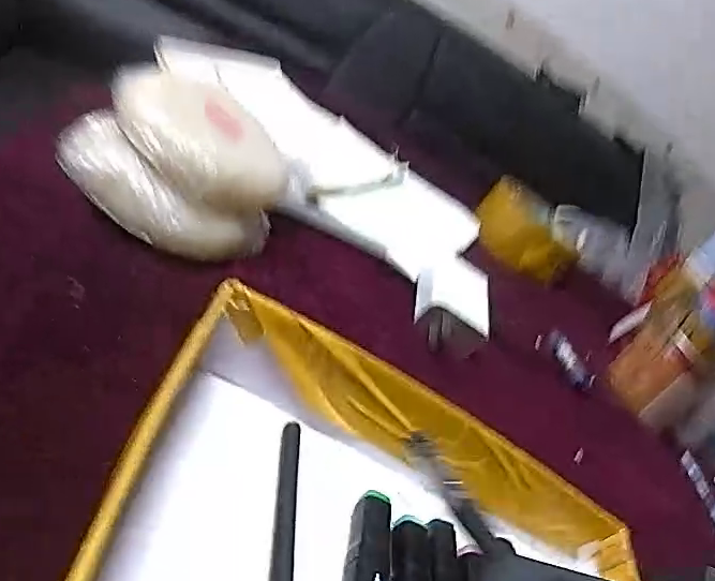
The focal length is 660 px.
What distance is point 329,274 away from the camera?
1.269 ft

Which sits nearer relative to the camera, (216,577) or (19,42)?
(216,577)

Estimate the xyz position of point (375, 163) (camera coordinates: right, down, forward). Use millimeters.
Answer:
(17, -112, 575)

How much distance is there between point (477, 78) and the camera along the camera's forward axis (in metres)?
1.471

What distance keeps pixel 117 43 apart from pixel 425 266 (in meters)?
1.064

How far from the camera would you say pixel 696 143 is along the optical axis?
1713 mm

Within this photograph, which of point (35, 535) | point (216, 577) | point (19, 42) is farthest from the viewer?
point (19, 42)

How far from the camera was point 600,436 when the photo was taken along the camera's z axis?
0.458m

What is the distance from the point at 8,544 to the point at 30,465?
0.029 metres

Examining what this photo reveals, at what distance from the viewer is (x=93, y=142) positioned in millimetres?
294

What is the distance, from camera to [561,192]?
61.36 inches

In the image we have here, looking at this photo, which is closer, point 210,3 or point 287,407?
point 287,407

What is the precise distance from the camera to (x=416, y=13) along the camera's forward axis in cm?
143.3

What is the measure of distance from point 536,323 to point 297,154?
23.9 centimetres

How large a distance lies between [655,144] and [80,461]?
186.2 centimetres

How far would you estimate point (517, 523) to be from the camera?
289mm

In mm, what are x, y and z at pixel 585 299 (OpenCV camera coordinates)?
(242, 2, 679)

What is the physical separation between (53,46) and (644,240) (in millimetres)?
1382

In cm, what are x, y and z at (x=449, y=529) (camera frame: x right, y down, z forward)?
(3.9, 9.6, 25.5)

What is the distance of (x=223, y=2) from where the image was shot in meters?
1.332

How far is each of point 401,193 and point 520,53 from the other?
126.4 centimetres

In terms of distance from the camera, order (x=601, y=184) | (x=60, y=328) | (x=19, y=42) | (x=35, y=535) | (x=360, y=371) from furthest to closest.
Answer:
(x=601, y=184), (x=19, y=42), (x=360, y=371), (x=60, y=328), (x=35, y=535)

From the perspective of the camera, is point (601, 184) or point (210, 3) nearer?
point (210, 3)
